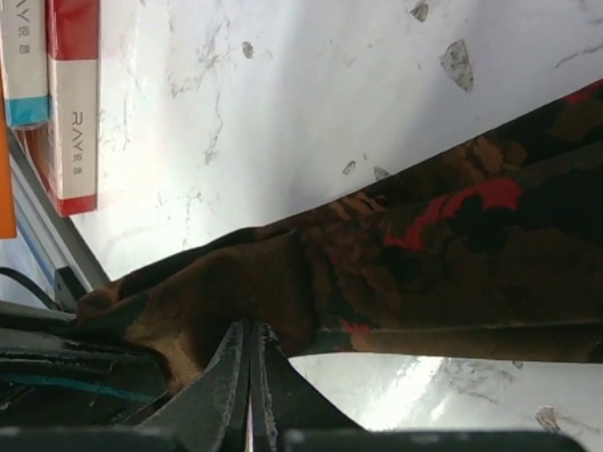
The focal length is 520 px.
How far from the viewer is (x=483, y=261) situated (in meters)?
0.11

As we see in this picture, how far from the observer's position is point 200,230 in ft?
0.71

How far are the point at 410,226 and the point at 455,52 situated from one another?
1.53 inches

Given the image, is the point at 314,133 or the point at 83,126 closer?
the point at 314,133

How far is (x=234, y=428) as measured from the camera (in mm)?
74

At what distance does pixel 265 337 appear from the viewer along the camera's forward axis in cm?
12.8

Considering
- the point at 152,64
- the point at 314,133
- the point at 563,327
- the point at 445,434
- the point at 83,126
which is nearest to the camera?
the point at 445,434

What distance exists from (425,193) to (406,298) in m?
0.03

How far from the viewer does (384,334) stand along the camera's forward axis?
0.461 ft

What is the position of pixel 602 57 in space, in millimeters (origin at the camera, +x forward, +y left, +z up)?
(99, -53, 30)

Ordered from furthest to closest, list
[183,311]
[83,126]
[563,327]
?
[83,126] > [183,311] > [563,327]

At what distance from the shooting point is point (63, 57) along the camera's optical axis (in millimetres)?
240

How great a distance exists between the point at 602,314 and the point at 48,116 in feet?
0.85

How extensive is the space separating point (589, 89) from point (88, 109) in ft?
0.76

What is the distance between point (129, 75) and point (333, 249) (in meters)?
0.14

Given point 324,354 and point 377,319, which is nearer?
point 377,319

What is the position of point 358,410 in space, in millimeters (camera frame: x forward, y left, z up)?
(170, -19, -61)

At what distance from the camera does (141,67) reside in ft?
0.72

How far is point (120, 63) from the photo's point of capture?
0.23 metres

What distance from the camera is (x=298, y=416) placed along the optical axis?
80mm

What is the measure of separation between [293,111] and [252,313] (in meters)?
0.06

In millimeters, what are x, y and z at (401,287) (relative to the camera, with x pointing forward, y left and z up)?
(127, -24, -15)

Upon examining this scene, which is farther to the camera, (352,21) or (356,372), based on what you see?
(356,372)
